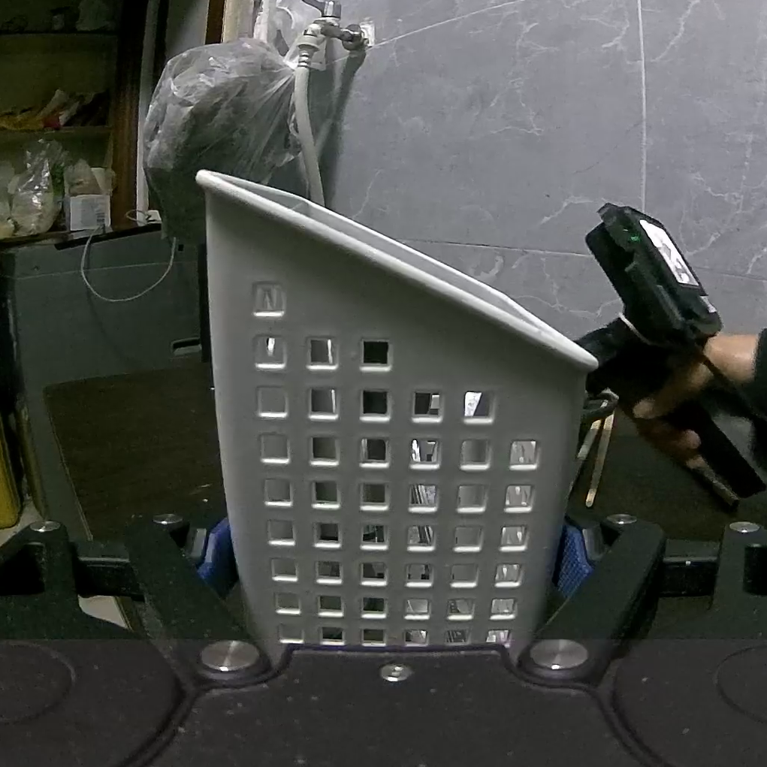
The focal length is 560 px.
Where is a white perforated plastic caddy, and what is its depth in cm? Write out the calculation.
Position in the image: (390, 434)
Edges: (216, 411), (578, 414)
Span in pixels = sqrt((578 - 216)^2 + (414 - 411)^2) = 362 px
True span: about 6.8 cm
Depth = focal length * true span / span in pixels = 560 * 6.8 / 362 = 10.5 cm
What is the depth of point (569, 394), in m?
0.100
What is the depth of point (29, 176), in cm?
158.1
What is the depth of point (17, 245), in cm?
155.9
